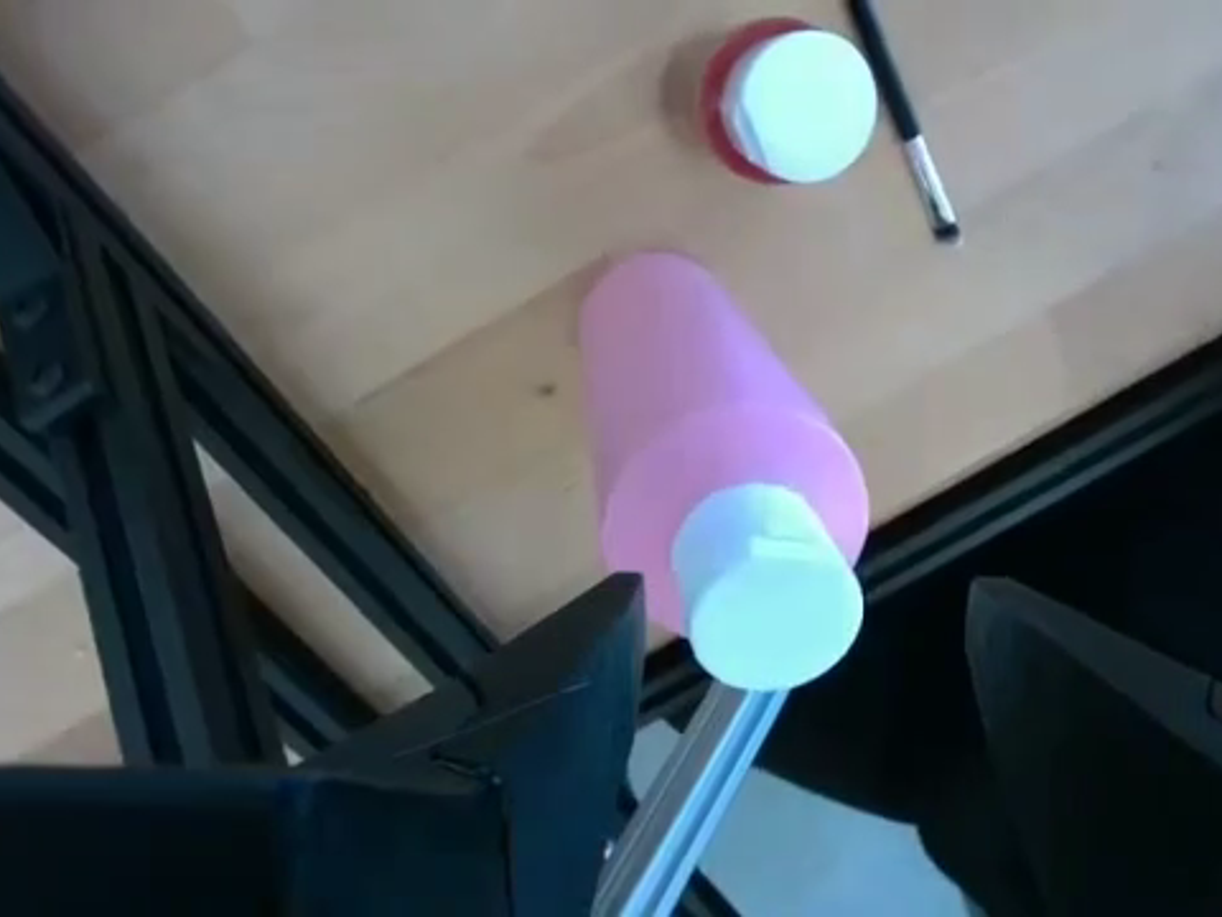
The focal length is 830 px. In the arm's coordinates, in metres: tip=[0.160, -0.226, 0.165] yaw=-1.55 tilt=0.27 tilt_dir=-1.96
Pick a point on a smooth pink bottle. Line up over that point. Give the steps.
Smooth pink bottle: pixel (701, 459)
Going straight down, the gripper lands at: (791, 586)
Offset right in the image: about -0.006 m
Offset up in the image: about 0.006 m
Image right, in the arm's axes = (cos(yaw), sin(yaw)) = (cos(-1.55), sin(-1.55)) = (0.021, -1.000)
Image up, in the arm's axes = (-sin(yaw), cos(yaw)) = (1.000, 0.021)
Move = offset right * image right + offset up * image up = -0.006 * (0.021, -1.000) + 0.006 * (1.000, 0.021) = (0.006, 0.006) m
New position = tip + move = (0.160, -0.226) + (0.006, 0.006) = (0.166, -0.220) m
Length of the move = sqrt(0.006^2 + 0.006^2) = 0.008 m
Lined up already (within 0.02 m)? 0.008 < 0.02, so yes
